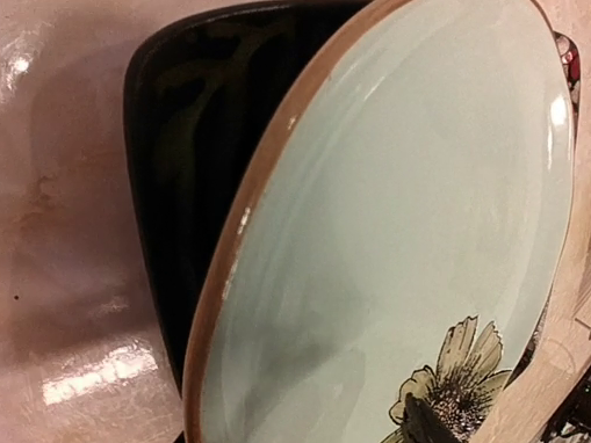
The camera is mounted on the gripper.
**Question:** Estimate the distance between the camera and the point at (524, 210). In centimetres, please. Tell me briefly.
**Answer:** The depth of the point at (524, 210) is 15.1 cm.

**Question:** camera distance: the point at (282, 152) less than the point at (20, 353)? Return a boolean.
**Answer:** true

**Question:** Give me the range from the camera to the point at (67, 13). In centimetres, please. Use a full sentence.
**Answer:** The distance from the camera to the point at (67, 13) is 7.4 cm.

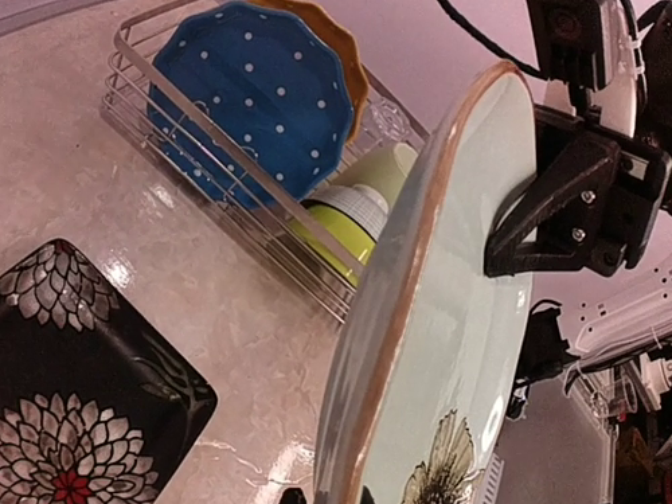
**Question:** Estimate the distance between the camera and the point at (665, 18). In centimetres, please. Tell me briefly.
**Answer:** The depth of the point at (665, 18) is 19.4 cm.

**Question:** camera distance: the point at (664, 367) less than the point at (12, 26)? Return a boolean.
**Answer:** false

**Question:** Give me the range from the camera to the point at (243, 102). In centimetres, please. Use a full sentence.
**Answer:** The distance from the camera to the point at (243, 102) is 41.7 cm.

